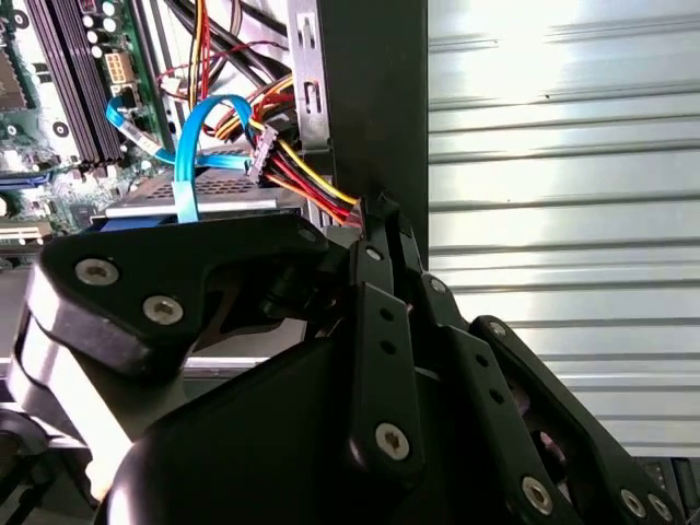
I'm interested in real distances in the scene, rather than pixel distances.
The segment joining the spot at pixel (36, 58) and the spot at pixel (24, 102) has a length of 3.5 cm.
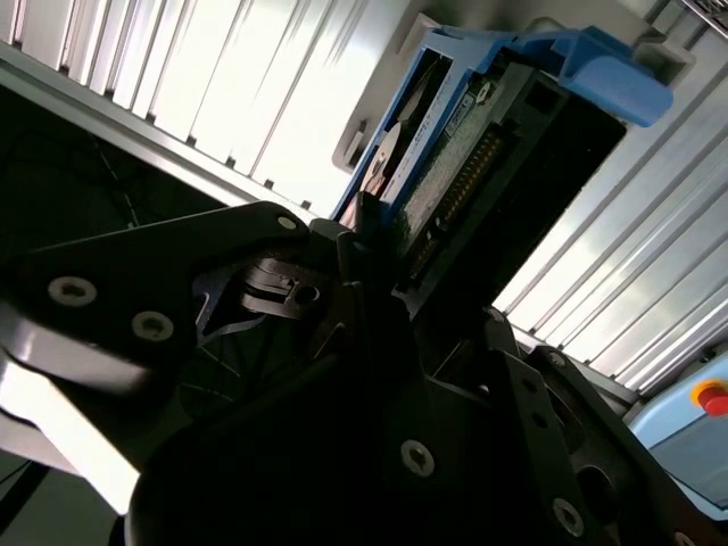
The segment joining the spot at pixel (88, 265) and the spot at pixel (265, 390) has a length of 3.6 cm.
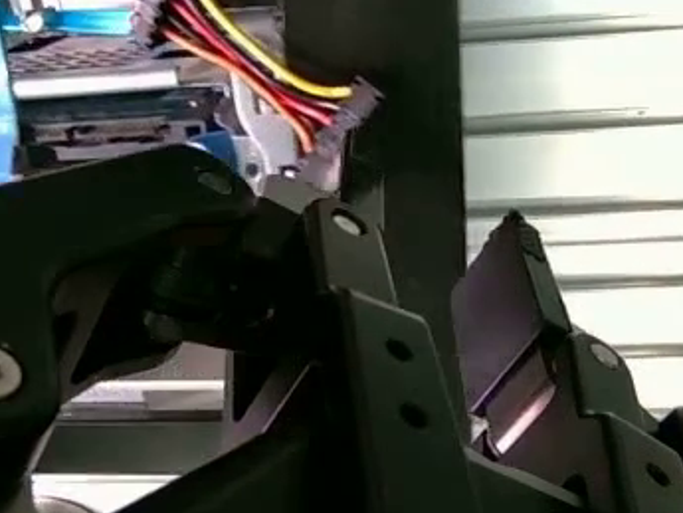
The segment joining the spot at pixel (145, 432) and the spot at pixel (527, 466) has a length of 12.6 cm.
